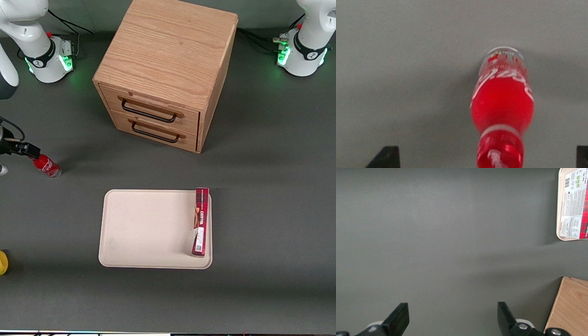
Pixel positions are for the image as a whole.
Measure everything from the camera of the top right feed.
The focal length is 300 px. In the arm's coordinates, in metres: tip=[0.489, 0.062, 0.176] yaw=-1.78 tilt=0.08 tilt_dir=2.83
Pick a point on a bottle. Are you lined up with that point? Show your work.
Bottle: pixel (502, 102)
Spot straight below the gripper: (487, 135)
Offset right in the picture ≈ 0.008 m
Offset up in the picture ≈ 0.004 m
Picture right, in the arm's axes = (cos(yaw), sin(yaw)) = (cos(-1.78), sin(-1.78)) = (-0.208, -0.978)
Picture up, in the arm's axes = (-sin(yaw), cos(yaw)) = (0.978, -0.208)
Move = offset right · picture right + offset up · picture up = 0.008 · (-0.208, -0.978) + 0.004 · (0.978, -0.208) = (0.002, -0.009) m
New position = tip + move = (0.489, 0.062) + (0.002, -0.009) = (0.491, 0.053) m
Distance to move = √(0.002² + (-0.009)²) = 0.009 m
Lined up (within 0.02 m)? 0.009 < 0.02, so yes
